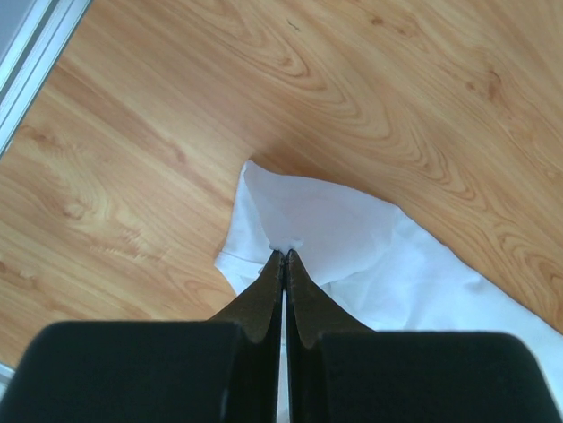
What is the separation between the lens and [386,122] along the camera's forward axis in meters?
0.293

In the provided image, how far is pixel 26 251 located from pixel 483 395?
1.183 ft

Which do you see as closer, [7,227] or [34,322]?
[7,227]

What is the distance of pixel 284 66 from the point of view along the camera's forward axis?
27.7cm

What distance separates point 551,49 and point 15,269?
1.620ft

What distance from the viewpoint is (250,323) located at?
76 millimetres

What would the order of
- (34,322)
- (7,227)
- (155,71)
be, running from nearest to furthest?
(155,71), (7,227), (34,322)

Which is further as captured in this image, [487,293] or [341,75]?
[487,293]

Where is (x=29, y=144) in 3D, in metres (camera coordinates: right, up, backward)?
(-0.201, 0.053, -0.280)

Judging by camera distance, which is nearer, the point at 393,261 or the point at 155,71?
the point at 155,71

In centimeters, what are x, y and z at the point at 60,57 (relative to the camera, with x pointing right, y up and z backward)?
(-16.8, 11.7, -26.6)

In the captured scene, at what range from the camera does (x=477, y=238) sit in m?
0.324

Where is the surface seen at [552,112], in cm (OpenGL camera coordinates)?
(23.8, 8.7, -29.9)

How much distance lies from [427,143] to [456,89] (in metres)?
0.050

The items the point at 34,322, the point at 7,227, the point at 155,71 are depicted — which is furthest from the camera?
the point at 34,322

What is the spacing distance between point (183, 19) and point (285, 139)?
0.388ft

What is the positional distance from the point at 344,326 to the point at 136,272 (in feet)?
0.904

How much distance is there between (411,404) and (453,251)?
0.334 metres

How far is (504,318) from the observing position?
0.342 metres

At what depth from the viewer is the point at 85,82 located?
271mm

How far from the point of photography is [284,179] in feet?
0.974

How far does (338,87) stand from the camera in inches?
11.16

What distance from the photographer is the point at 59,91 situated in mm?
272
